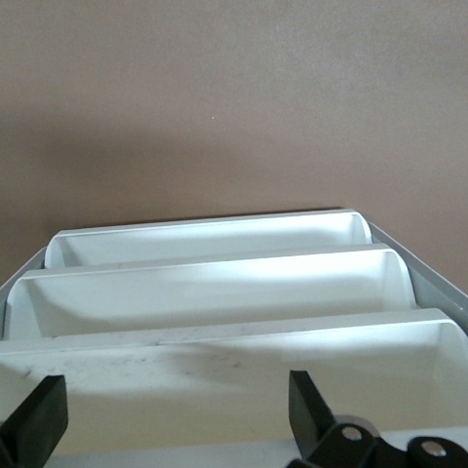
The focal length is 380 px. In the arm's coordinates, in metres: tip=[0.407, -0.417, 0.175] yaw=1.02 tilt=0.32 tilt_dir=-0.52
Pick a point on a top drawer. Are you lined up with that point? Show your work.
Top drawer: pixel (201, 374)
Going straight down, the gripper lands at: (180, 381)
Gap right in the picture: about 0.009 m
Gap up in the picture: about -0.023 m
Picture right, in the arm's axes = (cos(yaw), sin(yaw)) = (cos(1.02), sin(1.02)) = (0.523, 0.852)
Picture up, in the arm's axes = (-sin(yaw), cos(yaw)) = (-0.852, 0.523)
Move = gap right * picture right + gap up * picture up = 0.009 * (0.523, 0.852) + (-0.023) * (-0.852, 0.523) = (0.024, -0.004) m
Goal = tip + move = (0.407, -0.417) + (0.024, -0.004) = (0.431, -0.421) m
Distance to move = sqrt(0.024^2 + (-0.004)^2) = 0.024 m
Lined up (within 0.02 m)? 0.024 >= 0.02, so no
